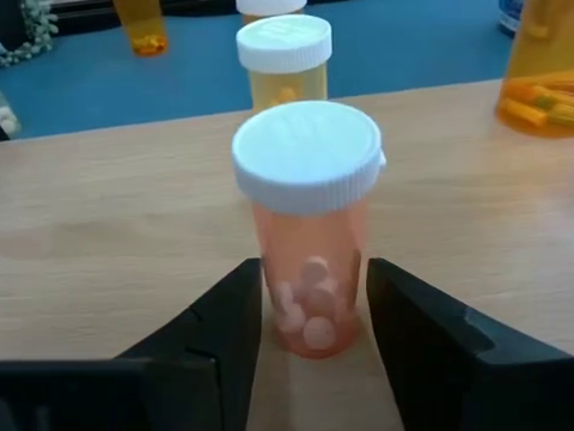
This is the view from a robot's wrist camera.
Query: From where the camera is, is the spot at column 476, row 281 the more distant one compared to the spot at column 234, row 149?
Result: yes
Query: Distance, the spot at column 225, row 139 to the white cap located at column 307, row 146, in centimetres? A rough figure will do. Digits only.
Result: 12
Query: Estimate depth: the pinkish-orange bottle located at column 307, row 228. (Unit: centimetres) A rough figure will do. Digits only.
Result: 7
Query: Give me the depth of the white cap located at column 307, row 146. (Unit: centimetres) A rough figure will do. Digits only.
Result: 6
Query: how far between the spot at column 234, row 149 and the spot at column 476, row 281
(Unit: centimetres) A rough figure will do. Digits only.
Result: 9
